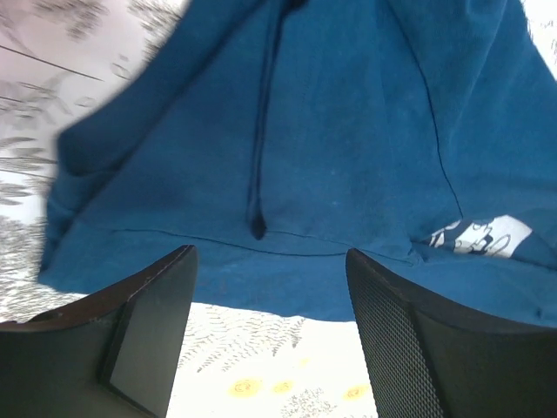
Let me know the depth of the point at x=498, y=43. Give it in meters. It's 0.184 meters away.
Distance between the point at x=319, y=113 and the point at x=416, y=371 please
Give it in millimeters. Looks like 130 millimeters.
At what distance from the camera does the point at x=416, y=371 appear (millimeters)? Its depth is about 74 millimeters.
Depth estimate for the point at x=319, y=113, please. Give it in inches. About 6.8 inches from the camera.
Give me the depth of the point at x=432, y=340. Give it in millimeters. That's 67 millimeters.
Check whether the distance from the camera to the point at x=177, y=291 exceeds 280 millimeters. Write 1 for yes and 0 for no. 0
